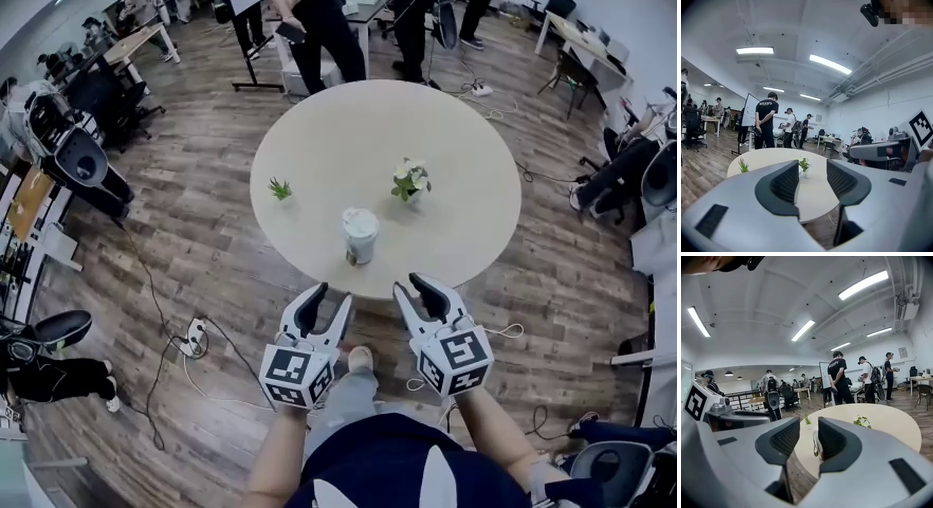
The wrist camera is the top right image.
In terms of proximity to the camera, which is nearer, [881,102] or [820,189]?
[820,189]

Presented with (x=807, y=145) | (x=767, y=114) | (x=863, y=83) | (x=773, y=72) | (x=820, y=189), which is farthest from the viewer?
(x=807, y=145)

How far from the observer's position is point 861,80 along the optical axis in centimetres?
220.3

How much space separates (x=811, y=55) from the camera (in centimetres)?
137.2

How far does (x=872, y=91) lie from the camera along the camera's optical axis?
2.01 m

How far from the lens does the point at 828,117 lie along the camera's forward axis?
5.38 meters

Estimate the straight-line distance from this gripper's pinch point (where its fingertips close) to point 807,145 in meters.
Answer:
4.28

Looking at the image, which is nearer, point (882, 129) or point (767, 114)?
point (767, 114)

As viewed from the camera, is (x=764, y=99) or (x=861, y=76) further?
(x=861, y=76)

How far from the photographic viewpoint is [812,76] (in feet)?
9.83

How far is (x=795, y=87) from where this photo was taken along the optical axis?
13.618 feet

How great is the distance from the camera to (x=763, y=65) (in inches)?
92.45

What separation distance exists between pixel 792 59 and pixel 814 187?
11.356 ft

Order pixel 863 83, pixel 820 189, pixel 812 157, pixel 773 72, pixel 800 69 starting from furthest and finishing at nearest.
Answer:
pixel 773 72 > pixel 800 69 > pixel 863 83 > pixel 812 157 > pixel 820 189

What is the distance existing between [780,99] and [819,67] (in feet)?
10.92

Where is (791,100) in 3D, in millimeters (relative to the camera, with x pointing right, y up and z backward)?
(-1050, 1741, -4940)

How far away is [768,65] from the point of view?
7.888 feet

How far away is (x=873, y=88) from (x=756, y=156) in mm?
3628

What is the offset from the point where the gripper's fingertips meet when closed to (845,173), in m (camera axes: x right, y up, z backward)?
(0.019, 0.002, 0.049)

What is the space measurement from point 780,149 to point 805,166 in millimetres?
611

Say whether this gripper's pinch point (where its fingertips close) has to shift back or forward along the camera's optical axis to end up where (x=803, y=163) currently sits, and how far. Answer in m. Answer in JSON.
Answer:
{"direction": "forward", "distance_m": 0.364}

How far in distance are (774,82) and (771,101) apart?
3.24 metres

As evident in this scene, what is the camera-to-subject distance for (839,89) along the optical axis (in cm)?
302.6

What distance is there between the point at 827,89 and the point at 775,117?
12.201 feet

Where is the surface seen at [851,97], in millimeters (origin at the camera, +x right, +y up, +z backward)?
(2213, 1427, -3184)

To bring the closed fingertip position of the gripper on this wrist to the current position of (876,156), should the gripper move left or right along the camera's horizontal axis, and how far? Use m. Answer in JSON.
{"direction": "right", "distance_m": 0.094}

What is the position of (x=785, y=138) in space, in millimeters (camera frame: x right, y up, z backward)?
(-692, -421, -2356)
